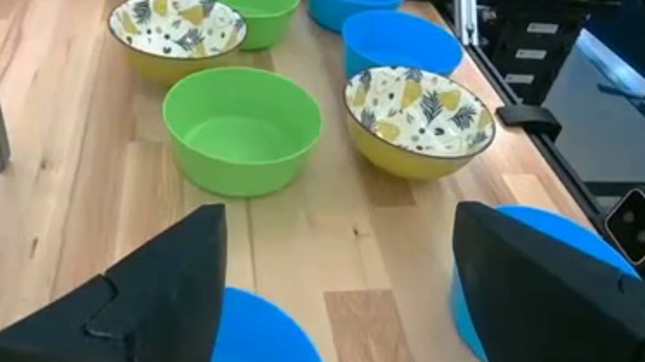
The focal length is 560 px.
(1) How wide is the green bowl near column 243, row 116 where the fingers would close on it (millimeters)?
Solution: 116 mm, roughly.
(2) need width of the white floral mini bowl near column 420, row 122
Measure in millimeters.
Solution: Best guess: 124 mm.
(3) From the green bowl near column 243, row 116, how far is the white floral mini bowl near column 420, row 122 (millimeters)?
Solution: Close to 156 mm.
